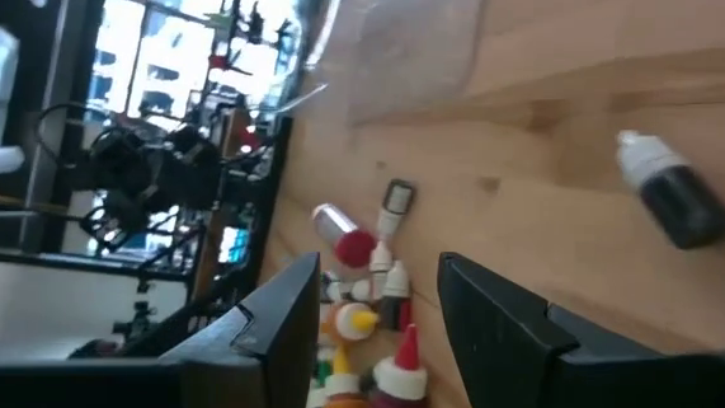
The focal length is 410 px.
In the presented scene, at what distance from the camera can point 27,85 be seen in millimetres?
3226

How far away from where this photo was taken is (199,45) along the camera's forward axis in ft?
11.698

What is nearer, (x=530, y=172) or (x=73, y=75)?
(x=530, y=172)

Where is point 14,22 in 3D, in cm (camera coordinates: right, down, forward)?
(-274.9, -143.5, 314.9)

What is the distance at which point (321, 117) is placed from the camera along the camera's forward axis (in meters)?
0.567

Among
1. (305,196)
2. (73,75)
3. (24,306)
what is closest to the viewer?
(305,196)

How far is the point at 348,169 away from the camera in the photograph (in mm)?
441

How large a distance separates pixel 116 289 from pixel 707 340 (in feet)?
10.248

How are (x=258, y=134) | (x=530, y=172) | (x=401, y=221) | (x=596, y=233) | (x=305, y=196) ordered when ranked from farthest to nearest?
(x=258, y=134)
(x=305, y=196)
(x=401, y=221)
(x=530, y=172)
(x=596, y=233)

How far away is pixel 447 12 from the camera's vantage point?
0.323 m

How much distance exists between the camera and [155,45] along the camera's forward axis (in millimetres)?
3469

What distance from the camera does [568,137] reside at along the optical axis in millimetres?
201

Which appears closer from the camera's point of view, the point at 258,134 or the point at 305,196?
the point at 305,196

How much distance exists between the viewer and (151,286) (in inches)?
96.60

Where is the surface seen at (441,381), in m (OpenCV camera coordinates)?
(0.047, 0.106, 0.248)

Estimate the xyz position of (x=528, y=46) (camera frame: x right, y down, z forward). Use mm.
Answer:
(94, -89, 237)

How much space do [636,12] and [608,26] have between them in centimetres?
1.2

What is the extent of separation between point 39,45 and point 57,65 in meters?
0.182

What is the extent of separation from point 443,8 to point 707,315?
0.277m

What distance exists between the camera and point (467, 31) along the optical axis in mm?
295

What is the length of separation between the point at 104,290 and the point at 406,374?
3011 millimetres

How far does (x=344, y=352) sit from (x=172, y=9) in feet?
12.974

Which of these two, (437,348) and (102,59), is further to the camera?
(102,59)
